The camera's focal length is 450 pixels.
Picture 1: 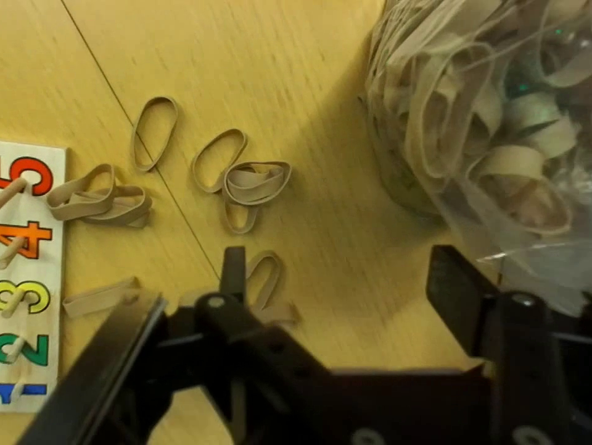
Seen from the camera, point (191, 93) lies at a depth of 30.4 cm.
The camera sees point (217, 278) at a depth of 35.7 cm.
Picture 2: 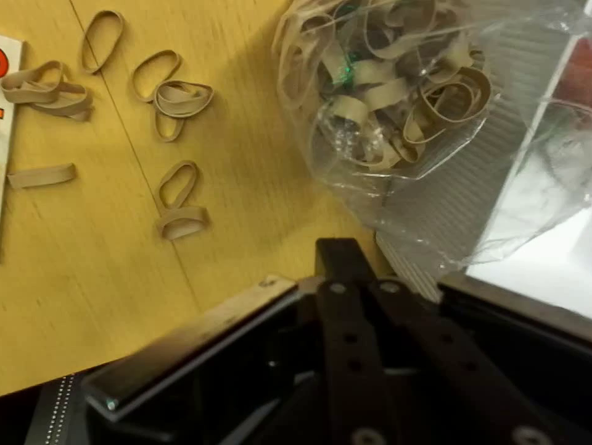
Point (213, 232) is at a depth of 46.4 cm.
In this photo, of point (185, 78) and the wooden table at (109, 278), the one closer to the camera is point (185, 78).
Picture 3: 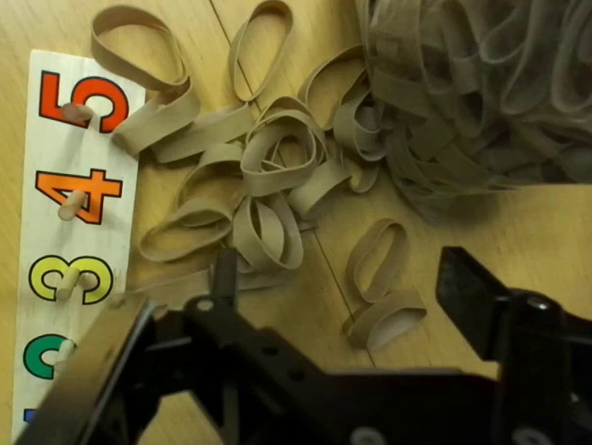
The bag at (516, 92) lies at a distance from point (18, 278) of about 23.8 cm.
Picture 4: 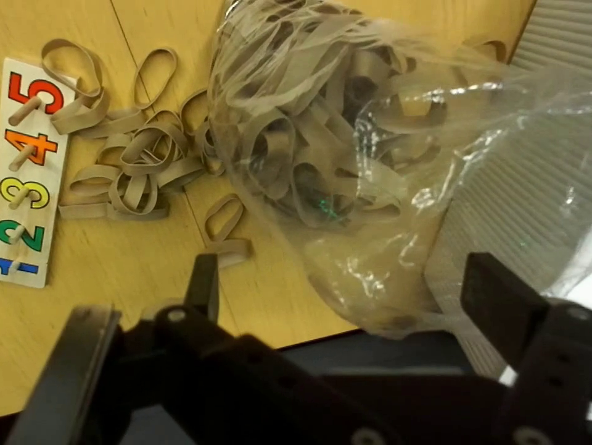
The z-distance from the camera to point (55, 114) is 34.2 cm.
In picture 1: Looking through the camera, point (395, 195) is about 35.9 cm away.
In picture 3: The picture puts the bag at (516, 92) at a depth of 16.0 cm.
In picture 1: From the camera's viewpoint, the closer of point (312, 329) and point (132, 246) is point (132, 246).
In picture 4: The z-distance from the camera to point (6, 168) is 36.4 cm.
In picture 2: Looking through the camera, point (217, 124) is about 41.1 cm away.
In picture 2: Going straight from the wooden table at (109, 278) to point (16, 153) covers 15.3 cm.
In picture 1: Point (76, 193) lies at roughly 29.7 cm from the camera.
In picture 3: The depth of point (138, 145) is 21.7 cm.
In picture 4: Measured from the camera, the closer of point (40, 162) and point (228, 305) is point (40, 162).
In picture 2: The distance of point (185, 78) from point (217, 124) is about 4.9 cm.
